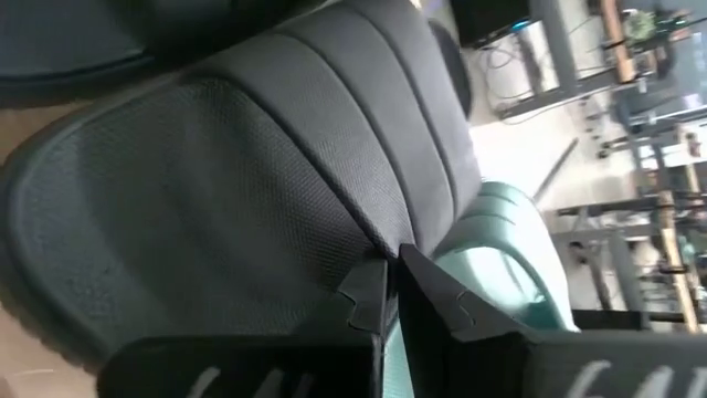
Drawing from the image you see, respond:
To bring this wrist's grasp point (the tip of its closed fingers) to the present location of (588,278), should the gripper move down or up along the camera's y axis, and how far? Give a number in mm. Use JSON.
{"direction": "down", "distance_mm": 646}

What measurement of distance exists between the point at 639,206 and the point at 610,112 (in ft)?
6.511

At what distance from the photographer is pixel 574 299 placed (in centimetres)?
312.4

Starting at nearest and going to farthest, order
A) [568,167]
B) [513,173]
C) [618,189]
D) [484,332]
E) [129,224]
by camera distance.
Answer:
[484,332]
[129,224]
[513,173]
[618,189]
[568,167]

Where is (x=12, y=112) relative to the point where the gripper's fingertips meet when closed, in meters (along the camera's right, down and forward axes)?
(-0.130, -0.049, 0.013)

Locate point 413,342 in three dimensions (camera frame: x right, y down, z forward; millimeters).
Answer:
(12, 32, 80)

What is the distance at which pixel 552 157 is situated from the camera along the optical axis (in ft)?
11.595

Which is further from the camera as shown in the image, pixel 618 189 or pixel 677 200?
pixel 618 189

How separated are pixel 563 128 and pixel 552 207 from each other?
1146 mm

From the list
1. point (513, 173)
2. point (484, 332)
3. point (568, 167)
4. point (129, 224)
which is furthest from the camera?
point (568, 167)

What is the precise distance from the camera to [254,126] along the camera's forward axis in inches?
3.98

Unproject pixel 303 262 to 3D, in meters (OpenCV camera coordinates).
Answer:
(-0.017, 0.019, 0.110)

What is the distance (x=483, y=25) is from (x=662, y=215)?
2.081 m

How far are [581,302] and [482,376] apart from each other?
3704 mm

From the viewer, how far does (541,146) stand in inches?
132.44

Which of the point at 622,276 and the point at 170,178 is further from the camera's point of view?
the point at 622,276

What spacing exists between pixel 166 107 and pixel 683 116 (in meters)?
5.354

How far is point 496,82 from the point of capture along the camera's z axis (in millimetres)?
2775

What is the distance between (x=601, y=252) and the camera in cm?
314.8

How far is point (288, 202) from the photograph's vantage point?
10.7 centimetres

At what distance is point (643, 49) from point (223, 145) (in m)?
3.179

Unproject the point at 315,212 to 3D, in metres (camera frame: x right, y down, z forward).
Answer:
(-0.013, 0.004, 0.108)

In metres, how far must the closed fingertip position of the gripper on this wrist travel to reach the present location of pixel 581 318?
3.704

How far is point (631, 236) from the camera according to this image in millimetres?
3072

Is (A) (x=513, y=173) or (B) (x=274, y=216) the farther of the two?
(A) (x=513, y=173)

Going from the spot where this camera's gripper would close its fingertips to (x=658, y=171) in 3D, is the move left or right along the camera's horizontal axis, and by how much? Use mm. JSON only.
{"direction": "right", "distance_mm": 2415}

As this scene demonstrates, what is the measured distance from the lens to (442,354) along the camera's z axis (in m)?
0.062
